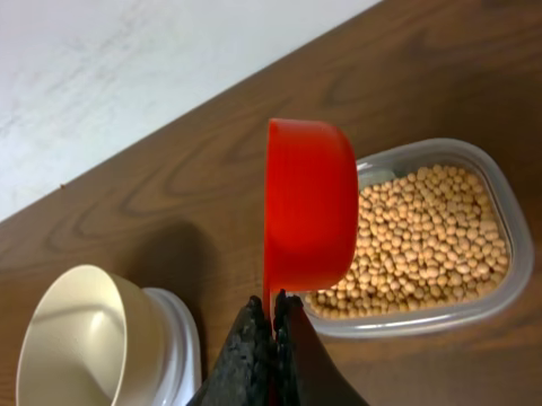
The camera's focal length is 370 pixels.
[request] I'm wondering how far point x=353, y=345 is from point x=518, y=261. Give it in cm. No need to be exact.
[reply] 15 cm
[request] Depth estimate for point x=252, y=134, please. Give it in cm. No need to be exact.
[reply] 43 cm
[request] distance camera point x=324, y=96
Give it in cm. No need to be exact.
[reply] 40 cm
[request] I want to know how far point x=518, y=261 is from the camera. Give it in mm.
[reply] 206 mm
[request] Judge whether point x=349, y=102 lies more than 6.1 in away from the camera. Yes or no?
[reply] yes
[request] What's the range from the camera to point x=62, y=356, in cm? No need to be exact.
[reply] 39 cm
